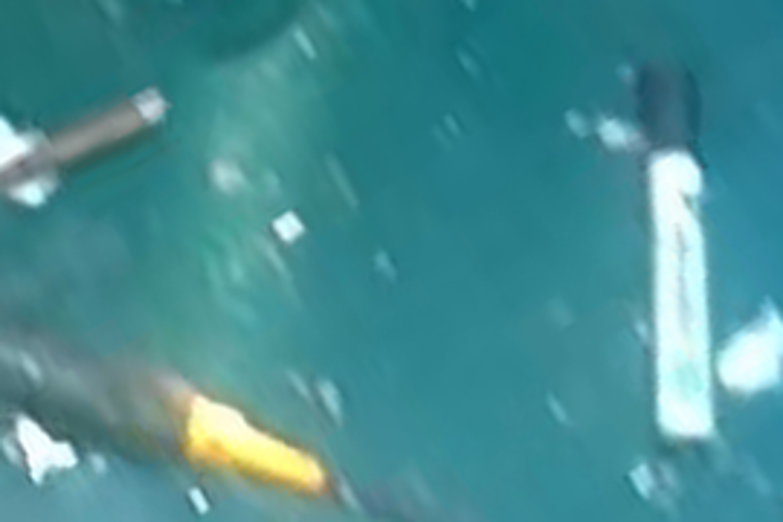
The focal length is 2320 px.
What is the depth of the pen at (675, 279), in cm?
72.8
